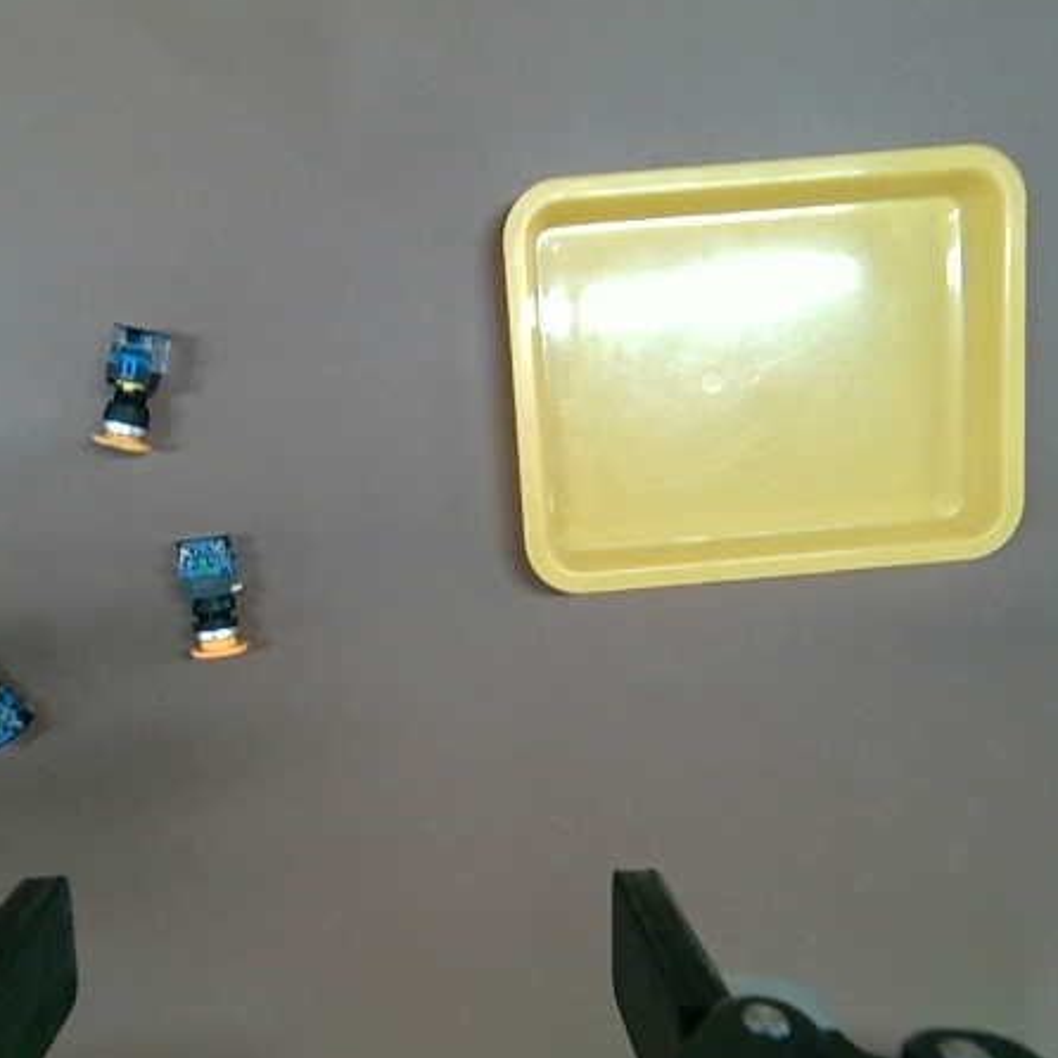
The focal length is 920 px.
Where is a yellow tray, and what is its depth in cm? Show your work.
Location: (769, 359)
Edges: (513, 390), (1026, 350)
Apparent size = √((1026 − 513)² + (390 − 350)²) = 515 px
Physical size ≈ 33.3 cm
Distance = focal length × physical size / apparent size = 920 × 33.3 / 515 = 59.5 cm
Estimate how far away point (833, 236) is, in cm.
59.9
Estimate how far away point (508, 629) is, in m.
0.63
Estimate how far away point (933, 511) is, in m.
0.62
